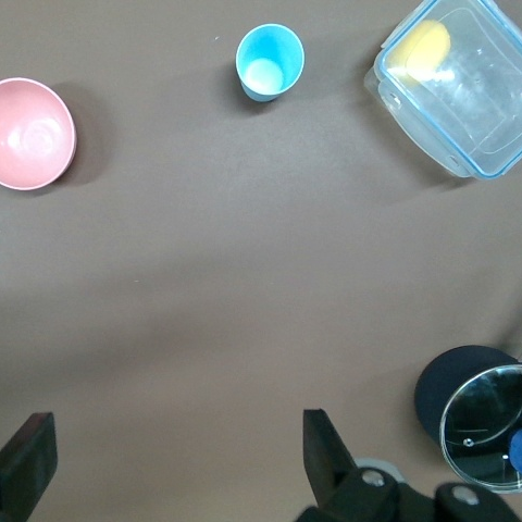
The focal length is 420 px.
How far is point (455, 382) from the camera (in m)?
0.535
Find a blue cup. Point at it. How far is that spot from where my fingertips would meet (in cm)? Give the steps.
Where the fingertips would meet: pixel (181, 415), depth ≈ 16.4 cm
Blue cup: pixel (270, 59), depth ≈ 53.8 cm
Ahead = object depth - fingertip depth = 53.8 - 16.4 = 37.4 cm
Right of the fingertips ≈ 8.9 cm
Down from the fingertips ≈ -32.1 cm
Total distance = √(ahead² + right² + down²) = √(37.4² + 8.9² + (-32.1)²) = 50.1 cm
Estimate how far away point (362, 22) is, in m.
0.534
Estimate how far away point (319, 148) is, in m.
0.560
